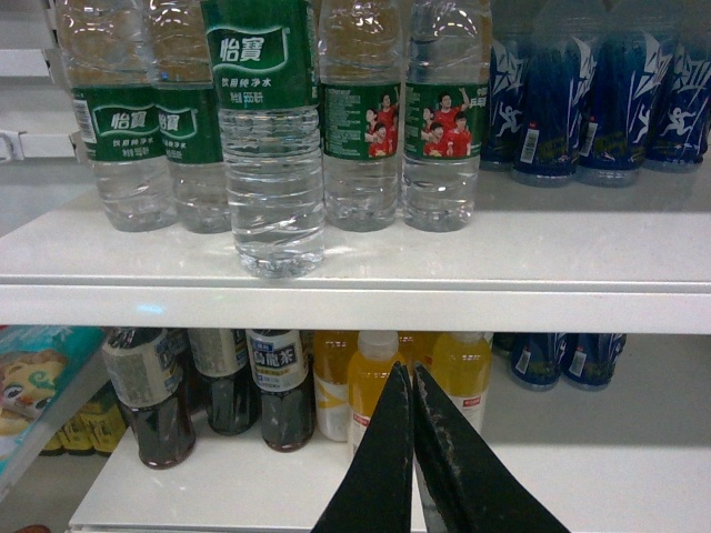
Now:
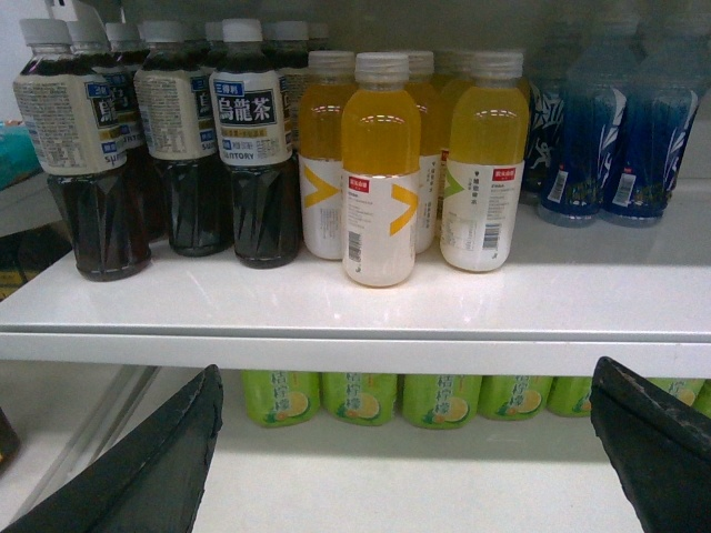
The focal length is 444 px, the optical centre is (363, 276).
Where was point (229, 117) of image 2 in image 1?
[261, 362]
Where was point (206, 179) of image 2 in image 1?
[239, 380]
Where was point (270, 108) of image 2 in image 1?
[293, 354]
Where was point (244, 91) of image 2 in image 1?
[274, 349]
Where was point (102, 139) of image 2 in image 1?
[165, 378]
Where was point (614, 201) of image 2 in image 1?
[571, 369]
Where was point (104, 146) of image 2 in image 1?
[166, 381]
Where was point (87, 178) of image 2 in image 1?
[153, 407]
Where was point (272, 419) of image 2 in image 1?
out of view
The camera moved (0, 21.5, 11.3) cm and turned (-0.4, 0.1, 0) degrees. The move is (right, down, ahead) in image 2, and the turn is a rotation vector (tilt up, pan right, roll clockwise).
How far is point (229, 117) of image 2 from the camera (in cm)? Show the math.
Match in image 1: (261, 362)
Lens distortion: small
Without the rotation = (261, 362) rotated by (0.4, -0.1, 0) degrees = (260, 359)
Parallax in y = 359 - 117 = 242 px
Pixels from centre = 359 - 276 = 83 px
Depth = (focal length * move down - pixels from centre * move ahead) / parallax = (444 * 21.5 - 83 * 11.3) / 242 = (9546 - 937.9) / 242 = 8608.1 / 242 = 35.6 cm
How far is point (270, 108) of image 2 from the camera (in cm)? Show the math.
Match in image 1: (293, 354)
Lens distortion: small
Without the rotation = (293, 354) rotated by (0.4, -0.1, 0) degrees = (292, 351)
Parallax in y = 351 - 108 = 243 px
Pixels from centre = 351 - 276 = 75 px
Depth = (focal length * move down - pixels from centre * move ahead) / parallax = (444 * 21.5 - 75 * 11.3) / 243 = (9546 - 847.5) / 243 = 8698.5 / 243 = 35.8 cm
